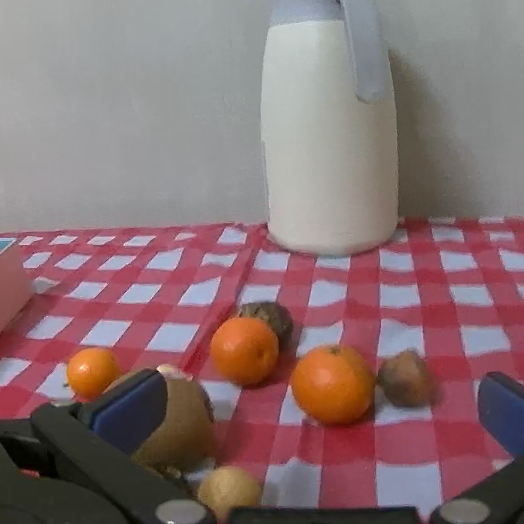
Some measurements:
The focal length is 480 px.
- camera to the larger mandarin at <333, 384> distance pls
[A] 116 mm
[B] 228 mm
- B
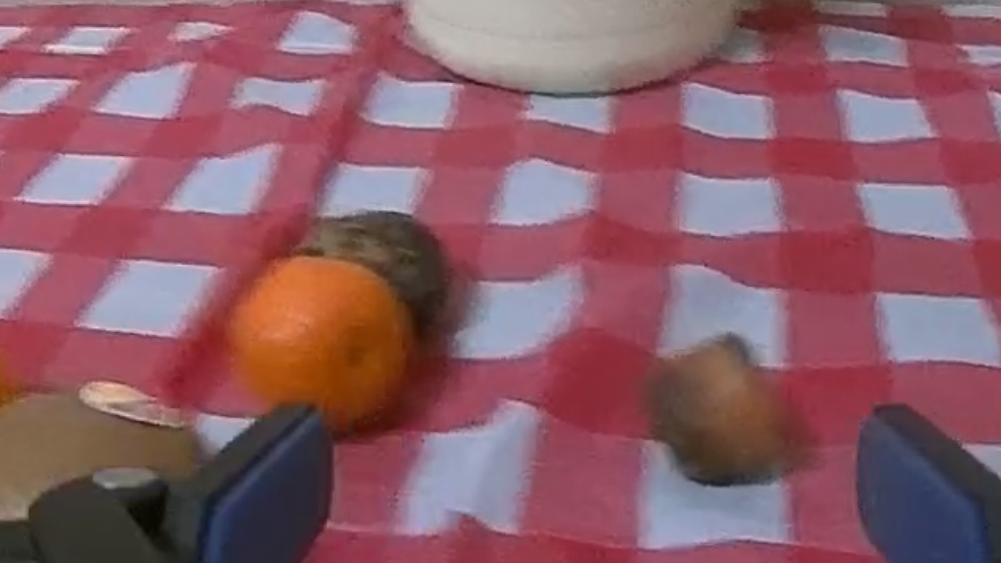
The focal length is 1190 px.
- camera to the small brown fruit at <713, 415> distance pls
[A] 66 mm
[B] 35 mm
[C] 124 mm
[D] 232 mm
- D
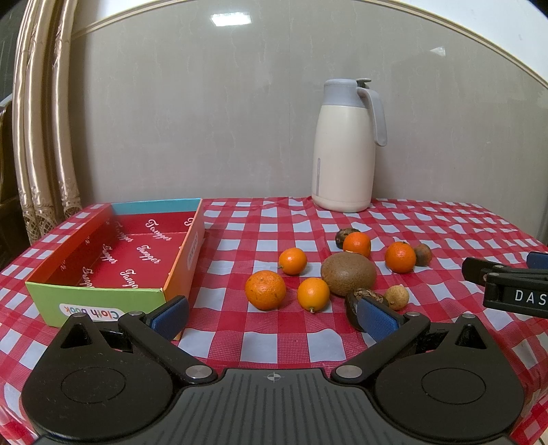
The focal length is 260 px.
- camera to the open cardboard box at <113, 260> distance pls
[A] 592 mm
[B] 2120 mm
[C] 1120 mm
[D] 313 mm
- D
